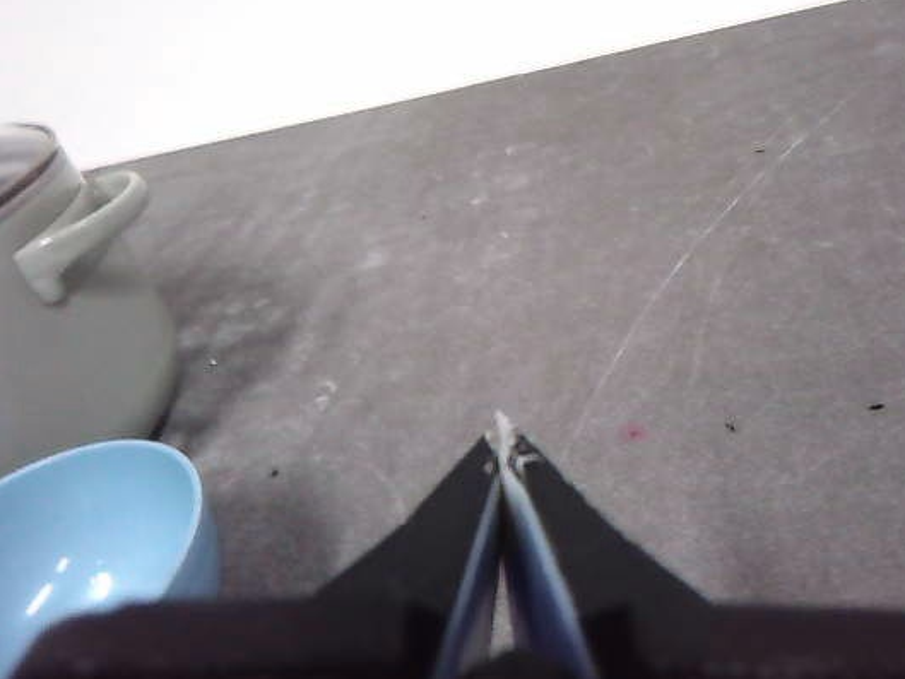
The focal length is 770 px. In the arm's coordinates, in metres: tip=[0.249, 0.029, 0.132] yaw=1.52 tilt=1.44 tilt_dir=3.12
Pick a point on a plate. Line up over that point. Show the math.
Plate: at (62, 555)
Where the gripper would land: below the picture
Gap right in the picture ≈ -0.189 m
Gap up in the picture ≈ 0.104 m
Picture right, in the arm's axes = (cos(yaw), sin(yaw)) = (cos(1.52), sin(1.52)) = (0.051, 0.999)
Picture up, in the arm's axes = (-sin(yaw), cos(yaw)) = (-0.999, 0.051)
Move = gap right · picture right + gap up · picture up = -0.189 · (0.051, 0.999) + 0.104 · (-0.999, 0.051) = (-0.114, -0.184) m
Goal = tip + move = (0.249, 0.029) + (-0.114, -0.184) = (0.135, -0.155) m
Length of the move = √((-0.114)² + (-0.184)²) = 0.216 m
Lined up before the move (within 0.02 m)? 0.216 ≥ 0.02, so no
